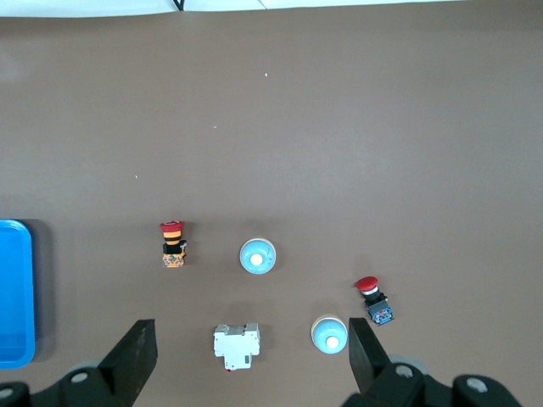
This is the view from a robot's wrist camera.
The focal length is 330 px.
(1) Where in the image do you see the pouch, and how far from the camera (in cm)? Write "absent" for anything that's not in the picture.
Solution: absent
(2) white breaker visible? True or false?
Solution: True
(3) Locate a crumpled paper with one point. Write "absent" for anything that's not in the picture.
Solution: absent
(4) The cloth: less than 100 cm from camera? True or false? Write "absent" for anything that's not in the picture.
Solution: absent
